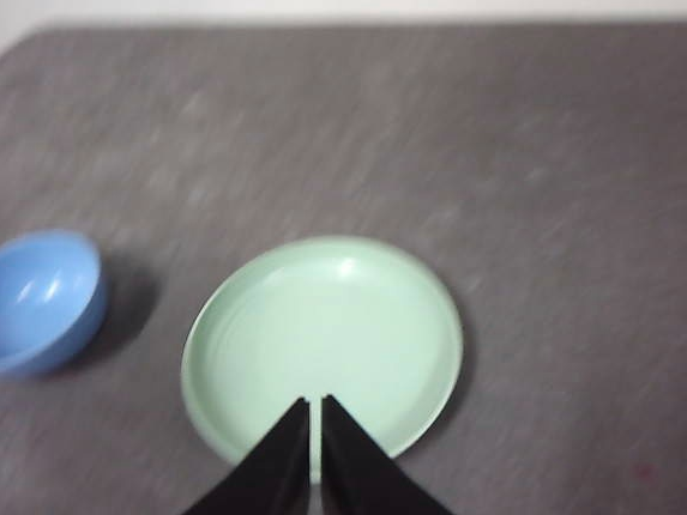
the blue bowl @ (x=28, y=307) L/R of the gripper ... Left
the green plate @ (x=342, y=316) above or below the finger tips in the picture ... Above
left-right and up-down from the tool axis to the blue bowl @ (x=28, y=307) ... 10 in left; 5 in down
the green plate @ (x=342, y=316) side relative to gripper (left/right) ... Right
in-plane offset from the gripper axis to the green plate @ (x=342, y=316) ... 1 in right; 4 in down
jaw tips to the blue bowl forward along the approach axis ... 14 in
